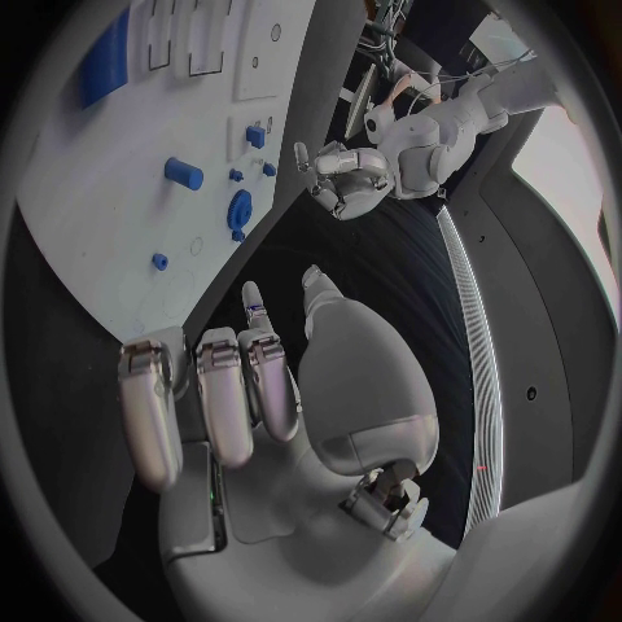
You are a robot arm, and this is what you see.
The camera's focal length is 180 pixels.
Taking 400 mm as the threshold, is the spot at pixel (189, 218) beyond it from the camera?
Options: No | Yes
No
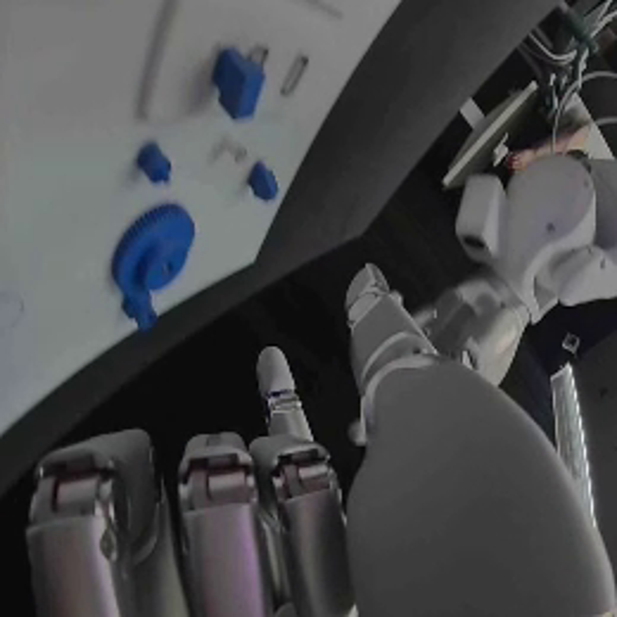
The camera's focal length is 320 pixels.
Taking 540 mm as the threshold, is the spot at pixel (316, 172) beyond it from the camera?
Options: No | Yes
No
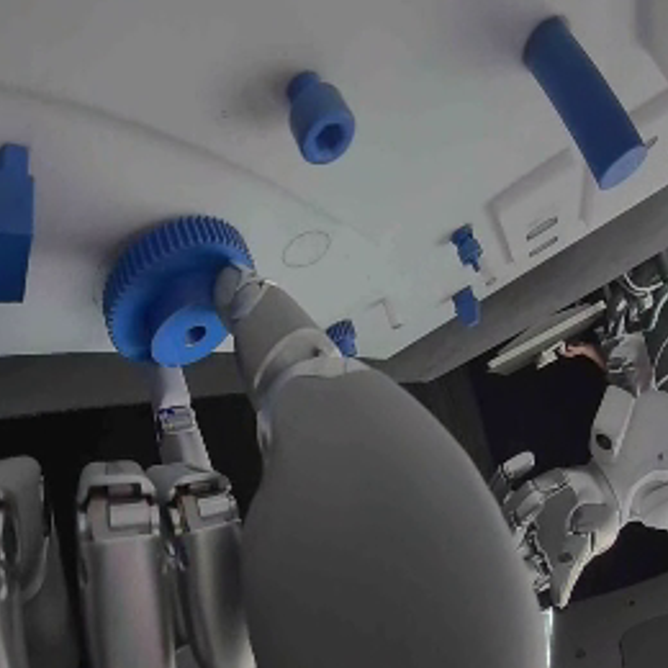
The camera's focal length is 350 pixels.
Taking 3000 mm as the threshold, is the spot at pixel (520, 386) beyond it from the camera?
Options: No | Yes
No
